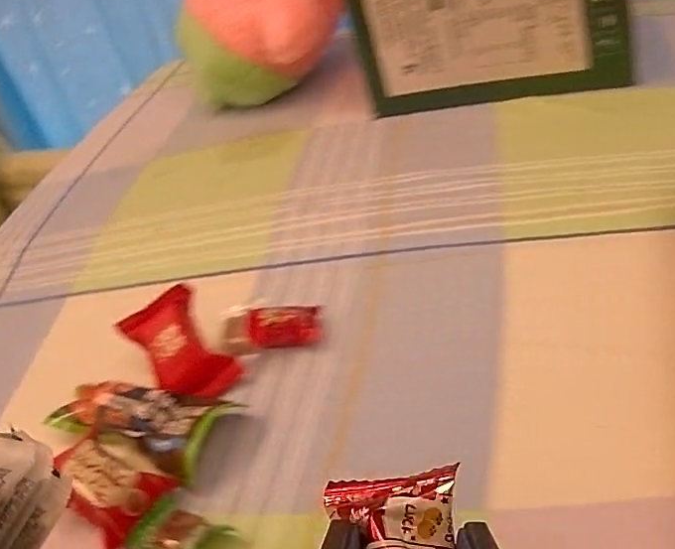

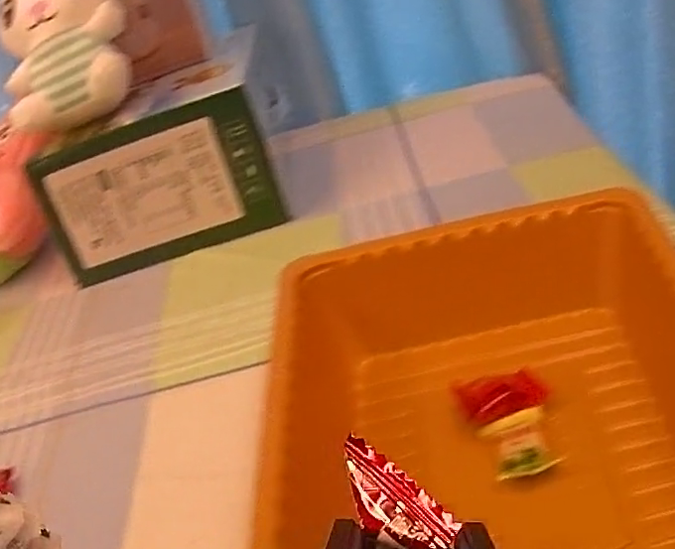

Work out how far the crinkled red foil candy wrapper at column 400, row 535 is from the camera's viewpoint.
0.132 meters

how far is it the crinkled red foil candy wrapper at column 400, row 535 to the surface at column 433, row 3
0.824 meters

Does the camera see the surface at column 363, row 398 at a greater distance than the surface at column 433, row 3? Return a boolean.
False

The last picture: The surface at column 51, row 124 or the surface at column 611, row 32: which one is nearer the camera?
The surface at column 51, row 124

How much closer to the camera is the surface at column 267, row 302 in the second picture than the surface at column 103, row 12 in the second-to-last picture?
0.649 meters

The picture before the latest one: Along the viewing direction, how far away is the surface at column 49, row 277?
0.526 meters

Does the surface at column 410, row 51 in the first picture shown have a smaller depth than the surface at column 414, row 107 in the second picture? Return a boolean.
True

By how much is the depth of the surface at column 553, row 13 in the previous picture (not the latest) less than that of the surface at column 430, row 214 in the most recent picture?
0.082 meters

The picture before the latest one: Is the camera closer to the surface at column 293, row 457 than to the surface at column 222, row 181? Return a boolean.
True

